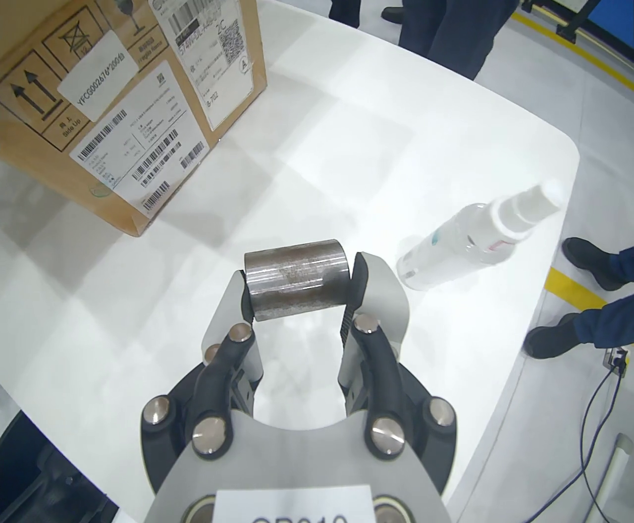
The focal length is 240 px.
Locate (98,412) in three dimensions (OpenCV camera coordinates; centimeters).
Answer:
(-18.8, 13.3, 19.7)

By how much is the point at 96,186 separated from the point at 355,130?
24.4 cm

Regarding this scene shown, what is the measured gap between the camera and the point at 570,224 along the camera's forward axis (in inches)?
34.23

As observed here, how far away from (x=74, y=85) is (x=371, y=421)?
0.731 feet

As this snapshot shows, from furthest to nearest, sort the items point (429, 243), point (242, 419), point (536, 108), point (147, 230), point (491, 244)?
point (536, 108) > point (147, 230) > point (429, 243) > point (491, 244) > point (242, 419)

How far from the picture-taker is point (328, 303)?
0.118 meters

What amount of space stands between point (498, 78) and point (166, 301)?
164.4cm

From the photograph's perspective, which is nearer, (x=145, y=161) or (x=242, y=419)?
(x=242, y=419)

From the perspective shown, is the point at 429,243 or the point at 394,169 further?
the point at 394,169

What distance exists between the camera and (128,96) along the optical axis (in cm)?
15.5

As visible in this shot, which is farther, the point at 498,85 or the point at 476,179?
the point at 498,85

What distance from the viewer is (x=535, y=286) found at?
218 millimetres

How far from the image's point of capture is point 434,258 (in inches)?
6.45

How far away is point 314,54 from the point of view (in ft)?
0.935

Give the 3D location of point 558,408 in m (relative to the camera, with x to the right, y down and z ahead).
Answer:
(0.790, 0.474, 0.692)

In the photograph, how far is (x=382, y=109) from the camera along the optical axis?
26.4 cm

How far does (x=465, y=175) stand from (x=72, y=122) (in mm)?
331

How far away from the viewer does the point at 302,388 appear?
0.201 metres

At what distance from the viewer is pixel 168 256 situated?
0.229m

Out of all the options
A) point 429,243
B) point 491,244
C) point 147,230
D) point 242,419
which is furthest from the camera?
point 147,230

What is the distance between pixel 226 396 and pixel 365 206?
209 millimetres

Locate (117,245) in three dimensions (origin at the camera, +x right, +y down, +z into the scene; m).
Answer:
(-0.195, -0.014, 0.232)

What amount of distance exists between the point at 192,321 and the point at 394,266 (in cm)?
19.2
